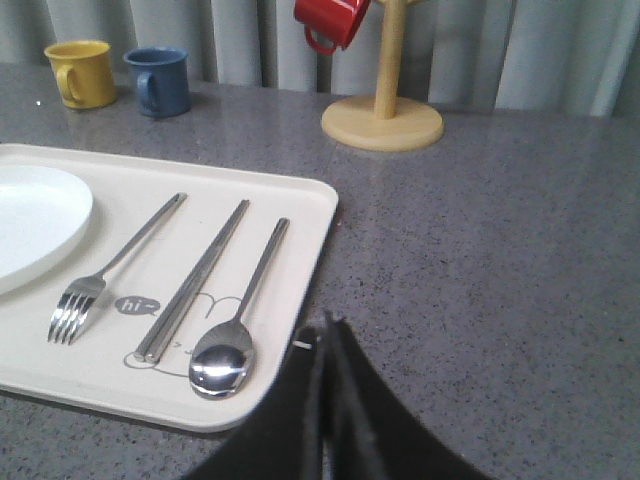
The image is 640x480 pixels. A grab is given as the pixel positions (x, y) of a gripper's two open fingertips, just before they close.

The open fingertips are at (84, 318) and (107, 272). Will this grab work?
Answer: No

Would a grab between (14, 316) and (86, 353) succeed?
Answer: No

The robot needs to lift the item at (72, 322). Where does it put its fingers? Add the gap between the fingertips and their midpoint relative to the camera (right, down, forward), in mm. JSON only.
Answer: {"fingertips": [[52, 303], [114, 313]], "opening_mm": 46, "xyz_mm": [-157, 54, 333]}

